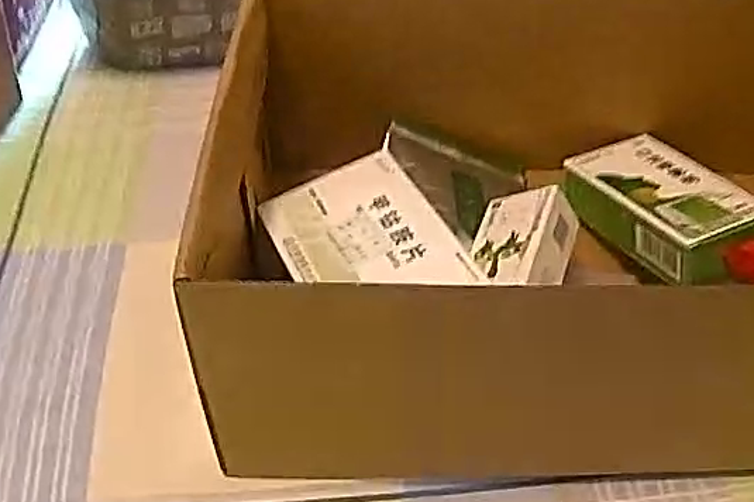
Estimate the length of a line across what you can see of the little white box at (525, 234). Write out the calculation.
True size ≈ 4.9 cm
Edges: (475, 234), (577, 234)
Size in pixels = 577 − 475 = 102 px
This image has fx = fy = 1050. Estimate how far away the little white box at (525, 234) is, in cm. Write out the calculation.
Depth = focal length × true size ÷ size in pixels = 1050 × 4.9 ÷ 102 = 50.4 cm
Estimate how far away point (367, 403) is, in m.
0.420
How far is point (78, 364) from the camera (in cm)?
49.4
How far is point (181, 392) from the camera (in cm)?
48.9
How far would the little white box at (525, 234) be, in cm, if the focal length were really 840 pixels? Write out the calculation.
Depth = focal length × true size ÷ size in pixels = 840 × 4.9 ÷ 102 = 40.4 cm
